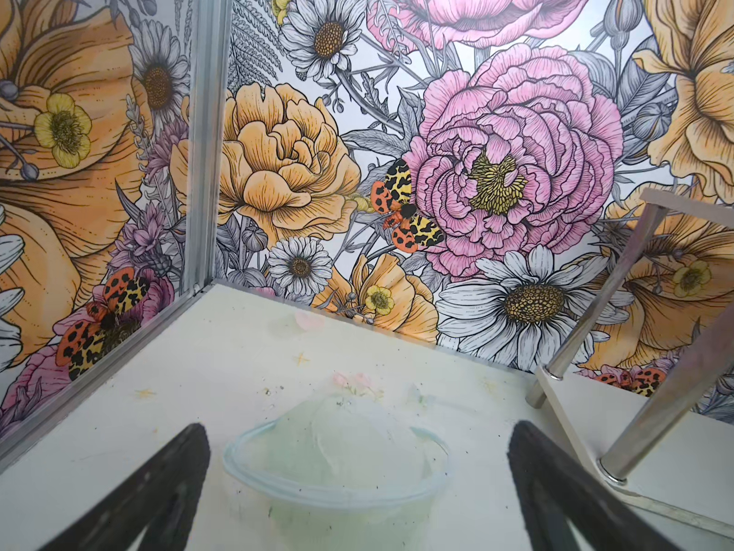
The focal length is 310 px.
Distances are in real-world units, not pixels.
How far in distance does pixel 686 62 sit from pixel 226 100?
680mm

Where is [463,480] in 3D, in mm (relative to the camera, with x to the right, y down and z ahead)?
(115, 228, 376)

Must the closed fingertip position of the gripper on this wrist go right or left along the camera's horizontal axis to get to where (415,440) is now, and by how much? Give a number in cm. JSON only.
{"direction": "right", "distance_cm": 6.3}

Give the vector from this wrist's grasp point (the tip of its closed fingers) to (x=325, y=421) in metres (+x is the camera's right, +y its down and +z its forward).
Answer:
(-0.052, 0.122, 0.293)

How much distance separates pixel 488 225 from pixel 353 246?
241 millimetres

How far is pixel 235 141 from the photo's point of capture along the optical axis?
0.523m

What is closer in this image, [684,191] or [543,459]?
[543,459]

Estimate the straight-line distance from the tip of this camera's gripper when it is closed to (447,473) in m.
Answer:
0.345

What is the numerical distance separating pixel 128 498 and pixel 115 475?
302 millimetres

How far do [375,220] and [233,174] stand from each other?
0.264 metres

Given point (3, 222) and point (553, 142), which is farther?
point (553, 142)

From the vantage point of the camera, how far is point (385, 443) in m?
0.388

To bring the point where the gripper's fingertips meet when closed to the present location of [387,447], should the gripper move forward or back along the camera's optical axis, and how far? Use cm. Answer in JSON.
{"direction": "forward", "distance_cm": 28.7}

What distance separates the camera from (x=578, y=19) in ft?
1.371

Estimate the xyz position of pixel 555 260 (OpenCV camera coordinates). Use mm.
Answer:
(333, -26, 549)

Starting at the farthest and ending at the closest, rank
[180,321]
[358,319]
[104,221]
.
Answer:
[358,319]
[180,321]
[104,221]

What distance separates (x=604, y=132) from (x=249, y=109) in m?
0.560

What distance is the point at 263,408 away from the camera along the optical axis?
1.251 ft

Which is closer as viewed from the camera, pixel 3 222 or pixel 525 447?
pixel 525 447

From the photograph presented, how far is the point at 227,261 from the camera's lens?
60.8cm

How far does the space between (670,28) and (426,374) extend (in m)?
0.571

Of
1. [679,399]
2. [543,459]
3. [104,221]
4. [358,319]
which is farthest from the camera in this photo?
[358,319]

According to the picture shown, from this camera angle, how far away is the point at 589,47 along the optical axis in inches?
16.88

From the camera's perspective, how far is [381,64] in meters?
0.461

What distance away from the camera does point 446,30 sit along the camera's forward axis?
0.438 meters

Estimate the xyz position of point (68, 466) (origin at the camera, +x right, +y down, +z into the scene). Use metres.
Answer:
(-0.267, 0.159, 0.276)

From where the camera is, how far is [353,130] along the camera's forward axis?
0.500 meters
